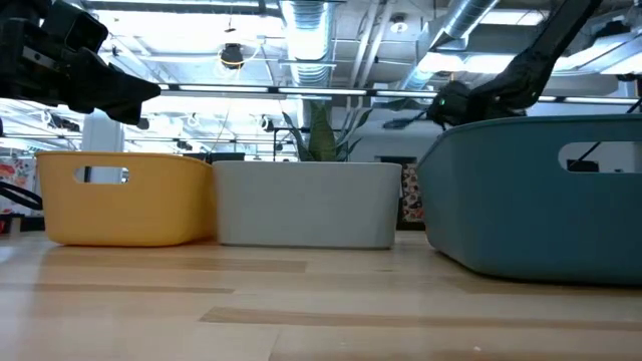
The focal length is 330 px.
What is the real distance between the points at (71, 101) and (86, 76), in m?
0.045
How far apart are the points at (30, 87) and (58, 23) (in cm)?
10.7
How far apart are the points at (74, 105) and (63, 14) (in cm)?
9.8
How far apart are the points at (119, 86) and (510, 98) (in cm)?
53.2
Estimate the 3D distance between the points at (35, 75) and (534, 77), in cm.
60.9
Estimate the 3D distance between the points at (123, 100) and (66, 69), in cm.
5.8
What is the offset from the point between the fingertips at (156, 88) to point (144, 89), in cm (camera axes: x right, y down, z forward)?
-1.0, 0.3, -0.7
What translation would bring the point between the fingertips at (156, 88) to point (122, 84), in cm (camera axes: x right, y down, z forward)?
-3.2, -0.1, -1.3
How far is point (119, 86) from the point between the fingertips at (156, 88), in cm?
3.7
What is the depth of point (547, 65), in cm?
46.8
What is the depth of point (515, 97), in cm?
49.2
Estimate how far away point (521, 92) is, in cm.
48.2
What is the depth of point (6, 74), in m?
0.286
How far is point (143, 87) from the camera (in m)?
0.371
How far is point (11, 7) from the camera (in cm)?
36.7
